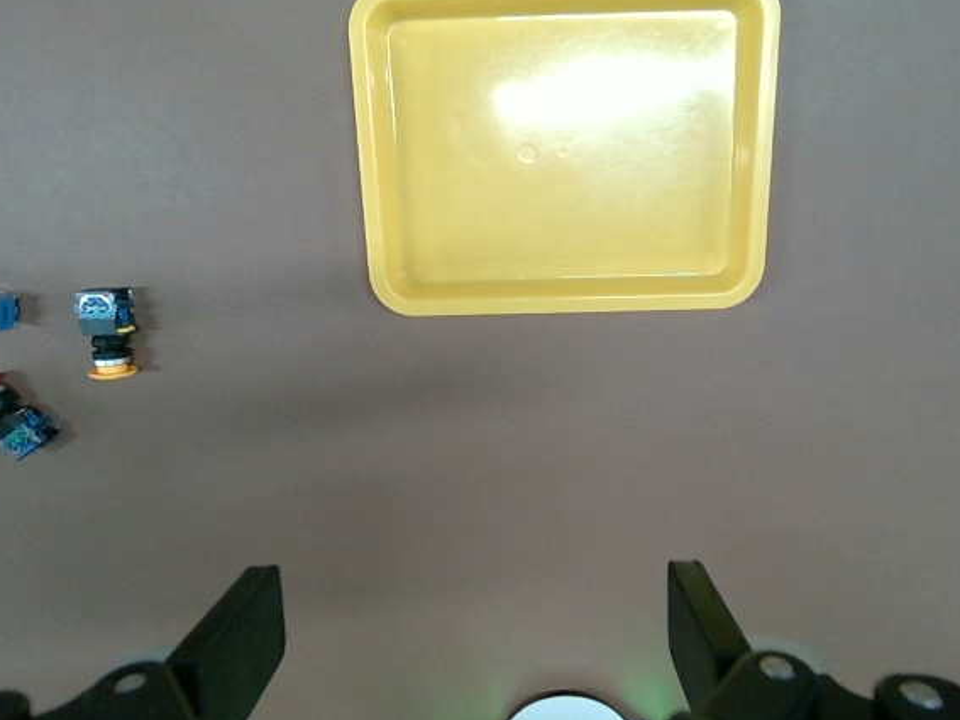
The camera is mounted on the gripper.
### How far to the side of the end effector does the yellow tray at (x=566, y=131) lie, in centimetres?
5.4 to the right

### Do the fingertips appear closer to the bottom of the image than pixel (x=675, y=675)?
no

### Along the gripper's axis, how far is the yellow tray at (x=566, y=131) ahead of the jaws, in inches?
15.9

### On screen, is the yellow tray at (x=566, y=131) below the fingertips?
no

